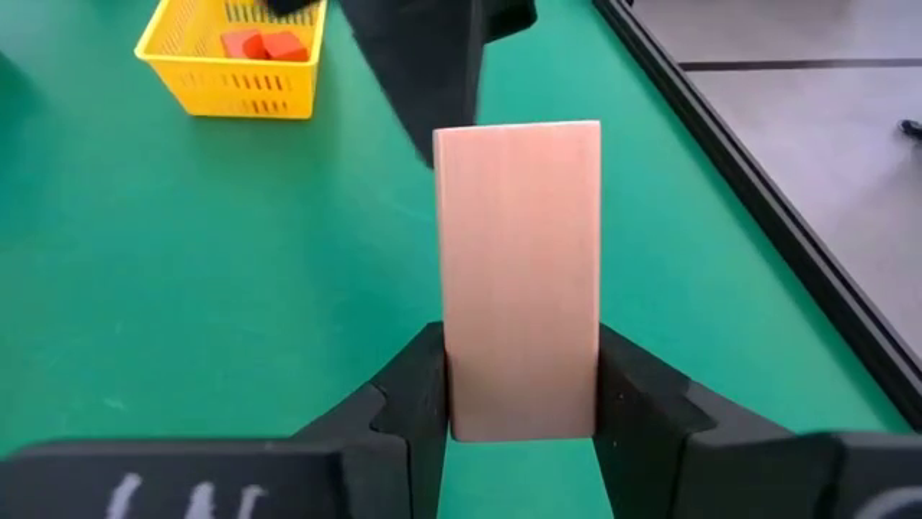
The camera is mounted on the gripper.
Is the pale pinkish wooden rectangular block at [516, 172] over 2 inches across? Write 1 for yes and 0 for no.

0

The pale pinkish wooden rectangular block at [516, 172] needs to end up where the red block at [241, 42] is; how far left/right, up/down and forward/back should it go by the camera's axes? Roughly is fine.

left 7 inches; up 6 inches; forward 11 inches

